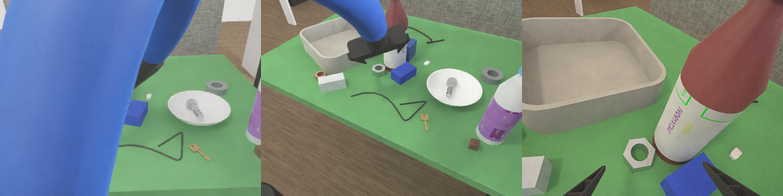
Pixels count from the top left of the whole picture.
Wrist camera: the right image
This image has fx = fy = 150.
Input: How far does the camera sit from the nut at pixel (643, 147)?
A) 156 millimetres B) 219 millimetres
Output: B
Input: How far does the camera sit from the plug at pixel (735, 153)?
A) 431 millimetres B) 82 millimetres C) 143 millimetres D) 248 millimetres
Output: D
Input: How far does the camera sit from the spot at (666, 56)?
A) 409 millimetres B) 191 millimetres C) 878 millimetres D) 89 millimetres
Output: A
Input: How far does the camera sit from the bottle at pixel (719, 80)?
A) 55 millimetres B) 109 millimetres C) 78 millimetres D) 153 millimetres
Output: B
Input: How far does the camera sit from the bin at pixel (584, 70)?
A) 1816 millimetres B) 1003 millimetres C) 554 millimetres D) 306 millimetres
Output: D
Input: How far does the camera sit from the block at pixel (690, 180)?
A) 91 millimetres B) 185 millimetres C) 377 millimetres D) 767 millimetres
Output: B
